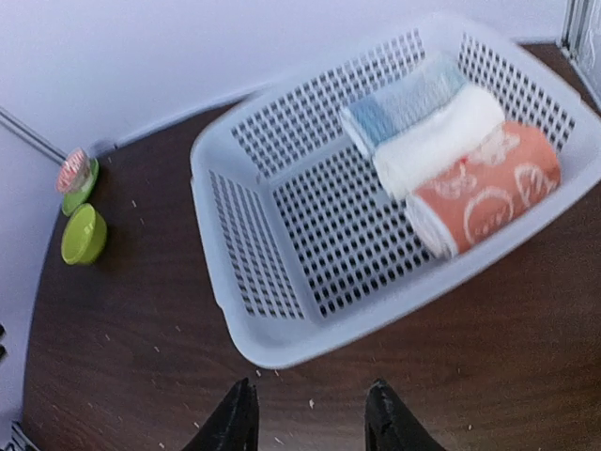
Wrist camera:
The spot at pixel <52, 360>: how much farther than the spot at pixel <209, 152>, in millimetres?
127
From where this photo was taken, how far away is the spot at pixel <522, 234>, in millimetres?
176
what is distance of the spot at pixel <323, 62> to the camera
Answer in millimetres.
311
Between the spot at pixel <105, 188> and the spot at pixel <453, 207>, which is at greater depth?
spot at pixel <105, 188>
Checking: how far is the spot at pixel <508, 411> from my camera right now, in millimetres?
207
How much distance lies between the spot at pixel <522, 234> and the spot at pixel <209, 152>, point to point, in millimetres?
300
